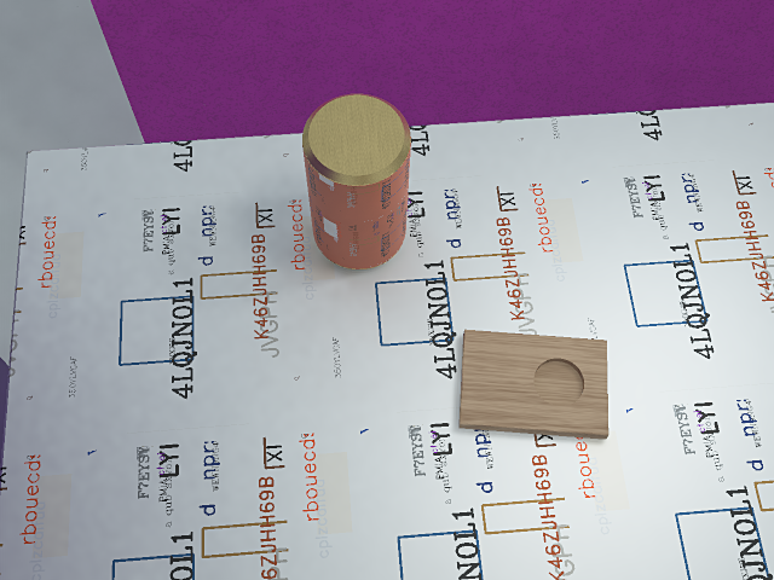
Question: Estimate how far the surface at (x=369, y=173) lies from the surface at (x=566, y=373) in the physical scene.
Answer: 19 centimeters

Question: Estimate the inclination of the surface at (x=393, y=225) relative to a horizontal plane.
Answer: 90 degrees

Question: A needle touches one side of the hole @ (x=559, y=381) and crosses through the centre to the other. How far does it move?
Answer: 3 centimeters

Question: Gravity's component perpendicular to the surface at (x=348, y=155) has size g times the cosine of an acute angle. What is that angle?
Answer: 0 degrees

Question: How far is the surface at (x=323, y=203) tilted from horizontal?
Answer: 90 degrees

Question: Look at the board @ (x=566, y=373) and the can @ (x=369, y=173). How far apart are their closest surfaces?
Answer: 7 centimeters

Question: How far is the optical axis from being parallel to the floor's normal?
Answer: 25 degrees

